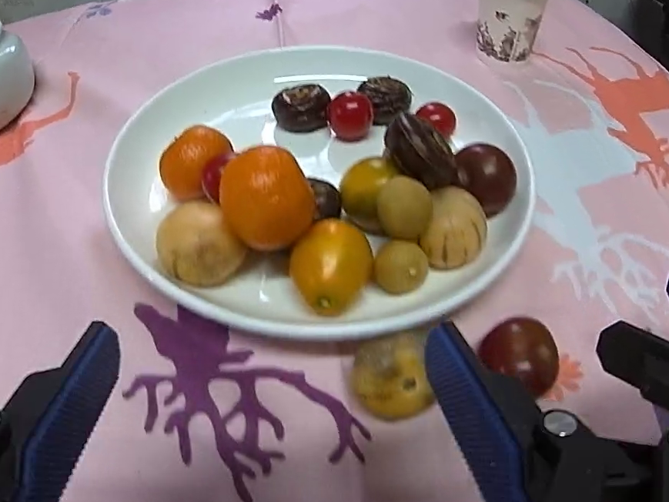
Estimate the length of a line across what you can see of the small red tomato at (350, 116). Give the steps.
Actual size: about 3.3 cm
Endpoints: (350, 92), (350, 141)
Apparent size = 141 - 92 = 49 px
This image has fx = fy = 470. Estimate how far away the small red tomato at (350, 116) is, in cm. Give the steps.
Distance from the camera = focal length * actual size / apparent size = 470 * 3.3 / 49 = 31.7 cm
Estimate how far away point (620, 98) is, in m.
0.33
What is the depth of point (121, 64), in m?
0.42
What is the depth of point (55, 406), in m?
0.08
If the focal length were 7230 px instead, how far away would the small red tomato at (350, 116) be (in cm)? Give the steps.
Distance from the camera = focal length * actual size / apparent size = 7230 * 3.3 / 49 = 486.9 cm
